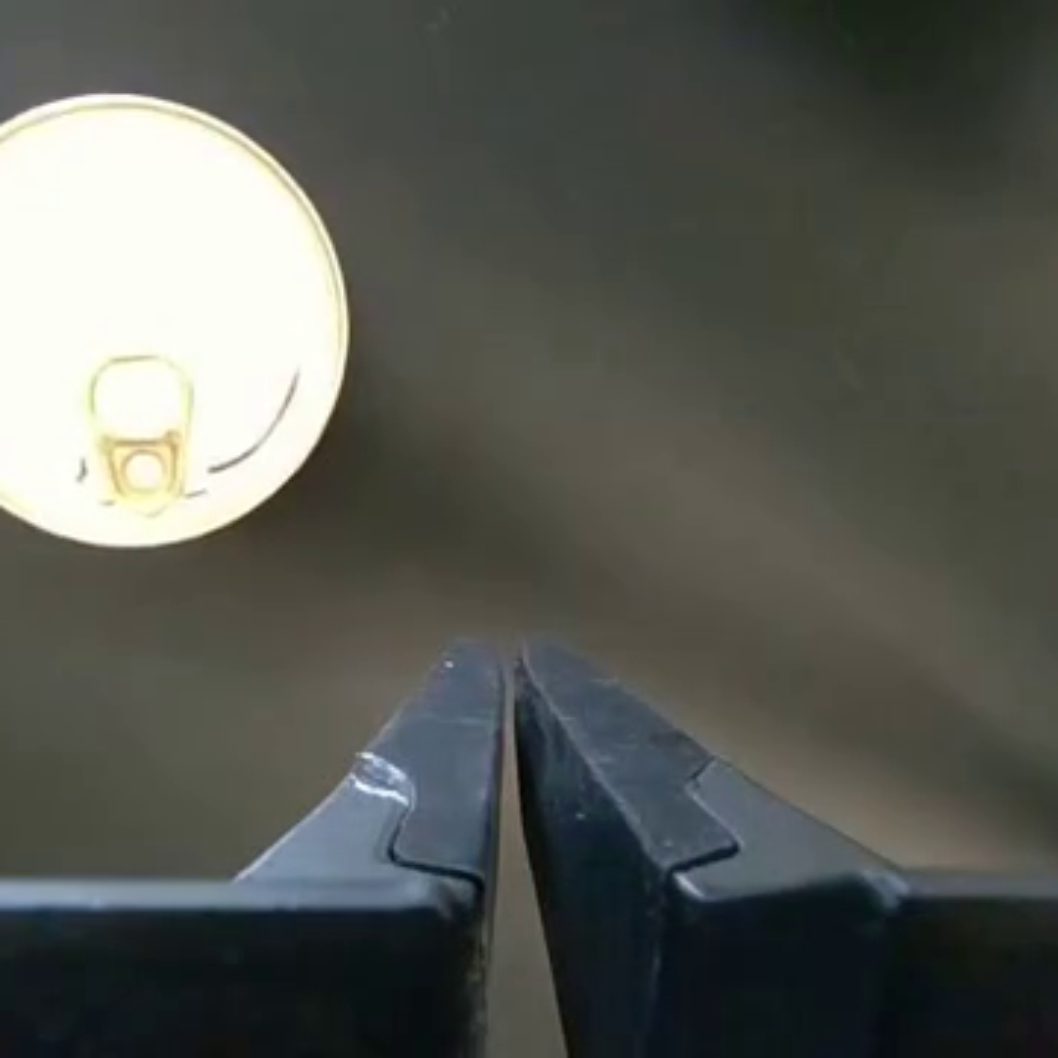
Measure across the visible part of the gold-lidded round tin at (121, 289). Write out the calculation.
Real size ≈ 9.0 cm
Edge pixels: (121, 95), (121, 545)
Size in the image = 545 − 95 = 450 px
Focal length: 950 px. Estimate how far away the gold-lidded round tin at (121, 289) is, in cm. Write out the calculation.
Distance = focal length × real size ÷ size in the image = 950 × 9.0 ÷ 450 = 19.0 cm
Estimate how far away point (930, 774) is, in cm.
26.7
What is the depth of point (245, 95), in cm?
23.0
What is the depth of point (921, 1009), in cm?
3.7
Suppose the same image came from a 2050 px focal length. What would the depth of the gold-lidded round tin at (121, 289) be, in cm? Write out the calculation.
Distance = focal length × real size ÷ size in the image = 2050 × 9.0 ÷ 450 = 41.0 cm
